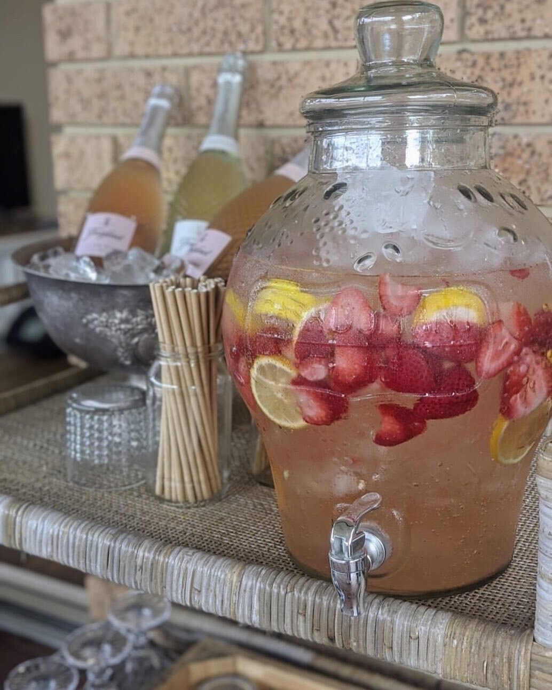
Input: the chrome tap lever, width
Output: Approximately 1.5 inches
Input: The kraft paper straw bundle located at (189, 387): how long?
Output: Approximately 7.5 inches
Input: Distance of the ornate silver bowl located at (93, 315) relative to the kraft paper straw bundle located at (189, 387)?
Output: Approximately 5.8 inches
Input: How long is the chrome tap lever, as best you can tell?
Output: Approximately 3.3 inches
